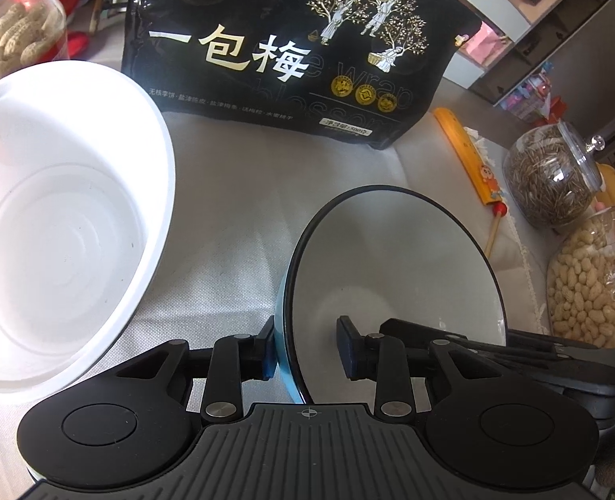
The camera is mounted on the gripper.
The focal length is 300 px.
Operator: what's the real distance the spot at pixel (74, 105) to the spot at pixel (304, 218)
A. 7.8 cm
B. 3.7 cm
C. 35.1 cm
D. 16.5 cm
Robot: D
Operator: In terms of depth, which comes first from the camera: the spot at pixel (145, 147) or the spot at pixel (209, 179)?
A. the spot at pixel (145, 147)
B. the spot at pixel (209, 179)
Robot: A
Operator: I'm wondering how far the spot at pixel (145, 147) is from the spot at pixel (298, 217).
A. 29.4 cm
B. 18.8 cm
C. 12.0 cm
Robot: C
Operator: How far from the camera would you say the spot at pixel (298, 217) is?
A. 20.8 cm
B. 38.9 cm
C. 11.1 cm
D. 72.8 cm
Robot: A
